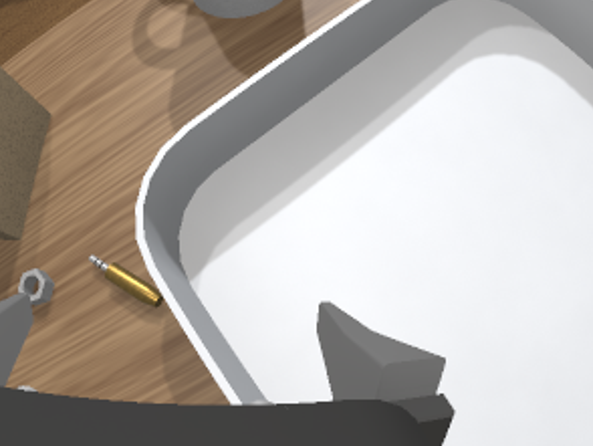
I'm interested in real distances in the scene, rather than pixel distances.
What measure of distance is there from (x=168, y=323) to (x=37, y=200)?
0.350 ft

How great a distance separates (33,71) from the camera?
0.256 m

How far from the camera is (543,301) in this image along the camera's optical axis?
0.560ft

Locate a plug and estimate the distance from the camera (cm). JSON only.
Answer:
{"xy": [130, 283], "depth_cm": 19.1}

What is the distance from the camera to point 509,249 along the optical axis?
18.0cm

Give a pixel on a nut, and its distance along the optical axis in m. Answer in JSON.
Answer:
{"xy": [31, 281], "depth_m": 0.203}

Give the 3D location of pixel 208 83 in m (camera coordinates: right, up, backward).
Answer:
(-0.046, 0.073, -0.230)

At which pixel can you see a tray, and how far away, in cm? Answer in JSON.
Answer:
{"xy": [481, 243], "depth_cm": 18.2}

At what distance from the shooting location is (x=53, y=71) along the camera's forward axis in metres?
0.252

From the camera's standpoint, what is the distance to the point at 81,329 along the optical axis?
196 millimetres

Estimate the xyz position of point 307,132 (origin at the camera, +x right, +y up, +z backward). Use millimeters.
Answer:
(5, 42, -209)

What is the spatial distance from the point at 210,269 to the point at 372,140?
0.092 meters

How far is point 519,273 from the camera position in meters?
0.176

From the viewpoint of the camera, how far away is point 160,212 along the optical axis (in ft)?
0.593

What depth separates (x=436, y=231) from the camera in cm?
18.7

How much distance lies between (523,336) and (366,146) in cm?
10.7
